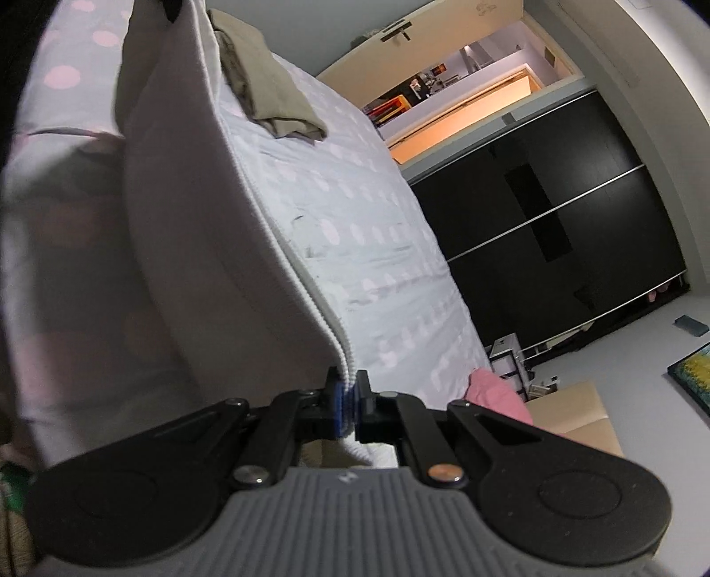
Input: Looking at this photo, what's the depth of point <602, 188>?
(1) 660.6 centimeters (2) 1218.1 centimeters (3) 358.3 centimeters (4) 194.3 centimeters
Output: 4
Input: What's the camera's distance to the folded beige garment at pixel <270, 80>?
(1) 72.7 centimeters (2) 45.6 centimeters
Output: 1
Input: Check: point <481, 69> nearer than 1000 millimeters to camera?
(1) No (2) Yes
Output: 1
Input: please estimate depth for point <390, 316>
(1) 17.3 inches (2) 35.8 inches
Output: 2
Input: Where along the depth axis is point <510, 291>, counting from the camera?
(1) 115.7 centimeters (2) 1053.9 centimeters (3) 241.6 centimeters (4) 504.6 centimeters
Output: 3
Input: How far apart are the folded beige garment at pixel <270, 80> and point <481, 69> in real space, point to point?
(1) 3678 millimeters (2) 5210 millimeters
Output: 1
